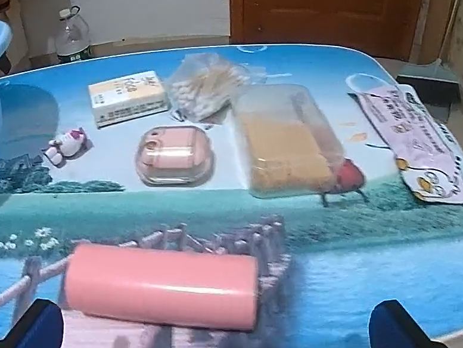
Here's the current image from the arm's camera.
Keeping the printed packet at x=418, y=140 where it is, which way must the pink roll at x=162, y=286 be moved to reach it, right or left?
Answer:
Right.
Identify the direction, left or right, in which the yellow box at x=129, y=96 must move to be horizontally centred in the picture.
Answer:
Right.
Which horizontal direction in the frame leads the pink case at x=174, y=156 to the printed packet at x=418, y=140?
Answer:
Right.
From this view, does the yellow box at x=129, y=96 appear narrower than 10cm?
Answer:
Yep.
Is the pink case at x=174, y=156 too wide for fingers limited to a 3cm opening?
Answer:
Yep.
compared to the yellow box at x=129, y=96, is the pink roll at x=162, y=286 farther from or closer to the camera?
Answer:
Closer.
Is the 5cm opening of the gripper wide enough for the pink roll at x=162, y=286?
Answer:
Yep.
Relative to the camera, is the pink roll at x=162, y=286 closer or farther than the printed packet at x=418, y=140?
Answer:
Closer.
